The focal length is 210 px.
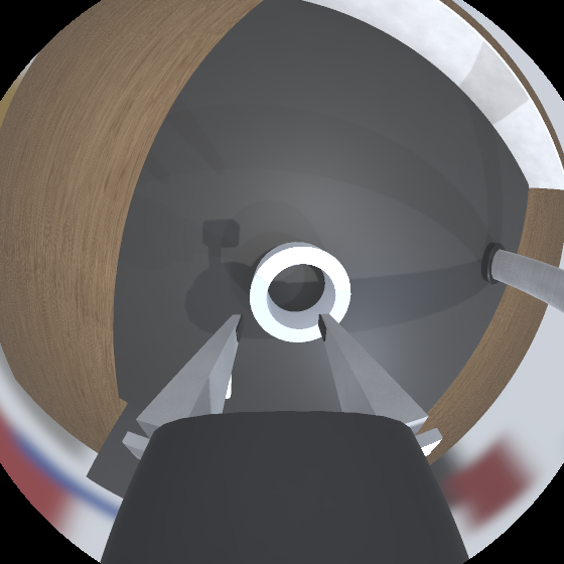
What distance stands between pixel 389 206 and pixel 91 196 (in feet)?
4.776

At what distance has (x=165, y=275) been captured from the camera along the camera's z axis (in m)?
0.256

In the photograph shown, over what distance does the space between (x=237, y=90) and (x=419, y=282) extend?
386 mm

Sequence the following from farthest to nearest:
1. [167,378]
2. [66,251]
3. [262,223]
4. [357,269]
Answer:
[66,251] > [167,378] > [357,269] > [262,223]

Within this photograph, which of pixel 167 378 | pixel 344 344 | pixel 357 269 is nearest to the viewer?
pixel 344 344

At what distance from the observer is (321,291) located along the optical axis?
0.274 metres

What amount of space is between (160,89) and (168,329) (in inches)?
51.26

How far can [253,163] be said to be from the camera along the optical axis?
0.730 ft

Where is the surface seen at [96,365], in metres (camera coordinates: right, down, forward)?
(-1.527, 0.683, 1.130)

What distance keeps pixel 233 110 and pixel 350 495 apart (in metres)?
0.316

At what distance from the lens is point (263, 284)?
0.217m

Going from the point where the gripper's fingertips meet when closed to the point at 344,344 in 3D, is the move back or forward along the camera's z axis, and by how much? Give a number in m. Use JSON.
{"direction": "back", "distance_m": 0.051}

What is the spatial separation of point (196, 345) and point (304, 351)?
0.164 metres

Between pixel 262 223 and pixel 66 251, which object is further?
pixel 66 251

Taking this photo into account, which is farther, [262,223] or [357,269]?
[357,269]

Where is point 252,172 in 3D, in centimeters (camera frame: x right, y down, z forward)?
(-3.6, -13.2, 22.6)

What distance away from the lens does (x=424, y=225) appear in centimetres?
25.3

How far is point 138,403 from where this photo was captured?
0.330 m

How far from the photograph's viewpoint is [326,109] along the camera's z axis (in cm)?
20.3

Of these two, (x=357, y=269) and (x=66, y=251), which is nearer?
(x=357, y=269)

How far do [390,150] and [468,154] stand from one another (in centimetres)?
19.5

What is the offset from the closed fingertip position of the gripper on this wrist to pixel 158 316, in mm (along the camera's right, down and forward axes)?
(-185, 24, 122)

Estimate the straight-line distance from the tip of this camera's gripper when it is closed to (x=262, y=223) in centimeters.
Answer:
13.9

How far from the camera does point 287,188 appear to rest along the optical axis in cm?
23.4

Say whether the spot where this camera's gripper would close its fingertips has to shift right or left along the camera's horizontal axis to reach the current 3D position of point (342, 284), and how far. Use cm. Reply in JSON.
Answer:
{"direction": "right", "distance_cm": 6.7}

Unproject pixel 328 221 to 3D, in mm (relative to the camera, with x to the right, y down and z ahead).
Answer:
(58, -76, 248)

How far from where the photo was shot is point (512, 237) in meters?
0.265
